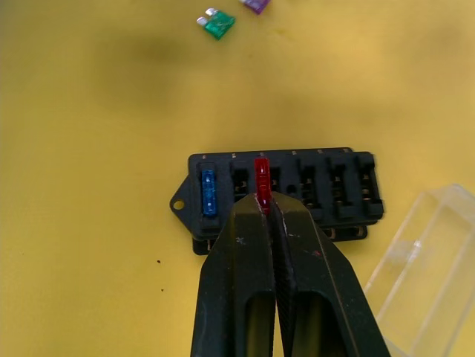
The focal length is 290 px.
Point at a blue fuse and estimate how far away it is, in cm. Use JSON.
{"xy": [208, 192], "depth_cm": 13.7}
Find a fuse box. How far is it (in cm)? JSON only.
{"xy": [291, 169], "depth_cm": 14.7}
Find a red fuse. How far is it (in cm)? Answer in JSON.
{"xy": [261, 172], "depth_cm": 9.8}
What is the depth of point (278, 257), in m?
0.069
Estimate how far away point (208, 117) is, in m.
0.165
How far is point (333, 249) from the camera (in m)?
0.068
